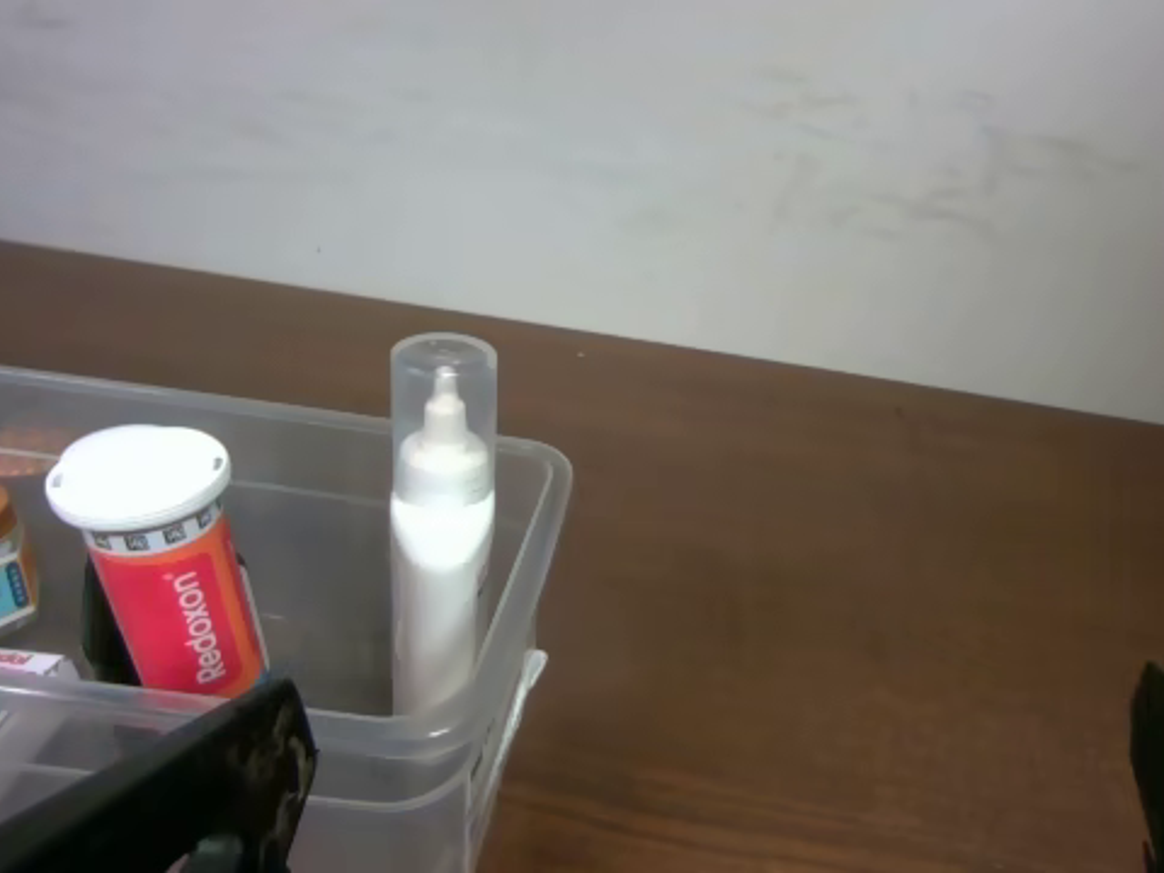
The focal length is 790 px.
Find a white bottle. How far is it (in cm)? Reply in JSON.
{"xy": [444, 500], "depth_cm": 23.4}
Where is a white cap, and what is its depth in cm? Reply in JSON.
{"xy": [139, 474], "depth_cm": 18.0}
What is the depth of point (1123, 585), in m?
0.429
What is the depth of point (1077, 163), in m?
0.540
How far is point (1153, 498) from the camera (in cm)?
51.9
